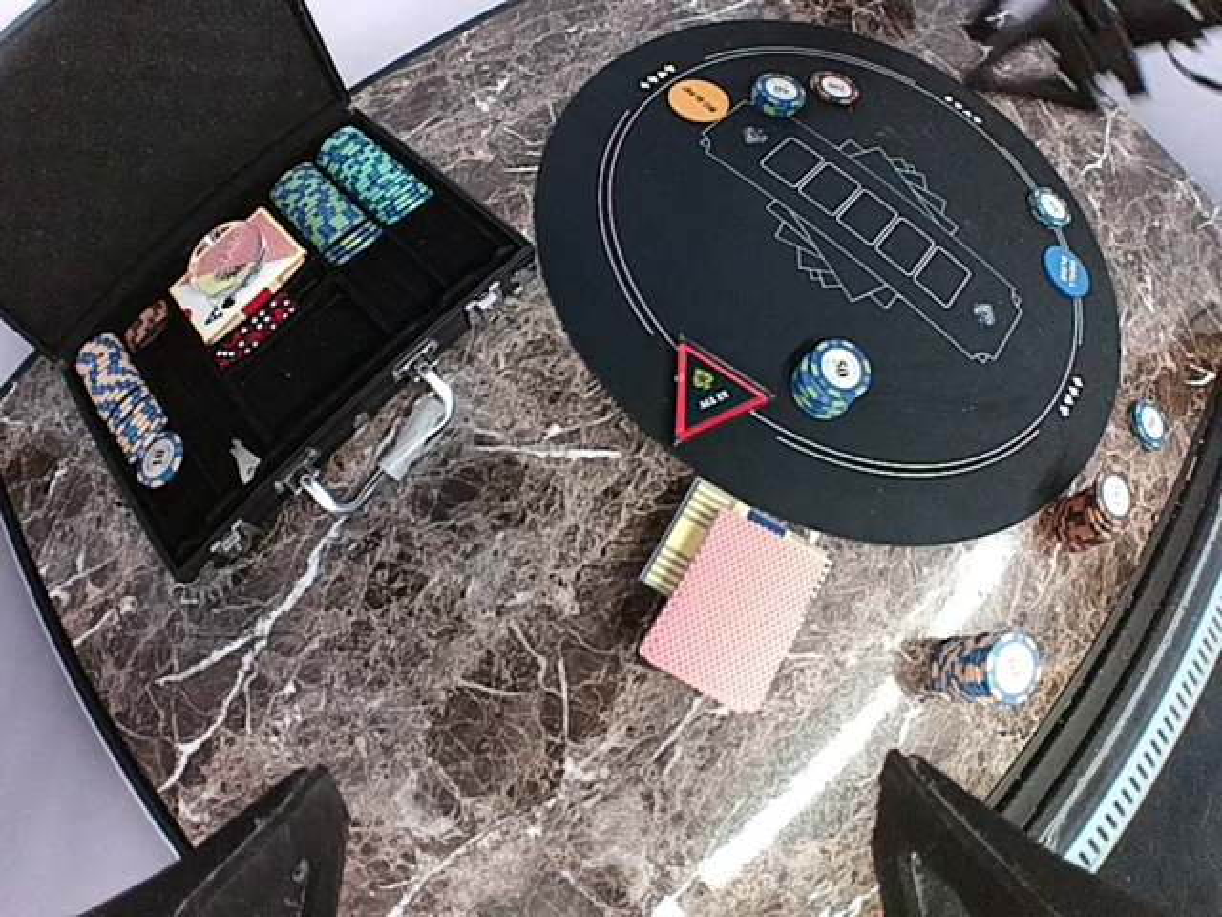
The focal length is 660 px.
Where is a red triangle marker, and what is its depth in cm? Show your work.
Position in the image: (715, 396)
Endpoints: (678, 393), (771, 396)
Size in the image = sqrt((771 - 678)^2 + (396 - 393)^2) = 93 px
Actual size: about 5.8 cm
Distance = focal length * actual size / size in the image = 660 * 5.8 / 93 = 41.2 cm
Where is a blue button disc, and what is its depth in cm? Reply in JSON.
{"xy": [1066, 272], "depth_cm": 42.4}
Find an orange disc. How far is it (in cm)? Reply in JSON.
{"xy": [701, 104], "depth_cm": 46.0}
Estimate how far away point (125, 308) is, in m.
0.369
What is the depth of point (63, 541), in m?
0.358
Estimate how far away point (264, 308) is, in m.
0.386
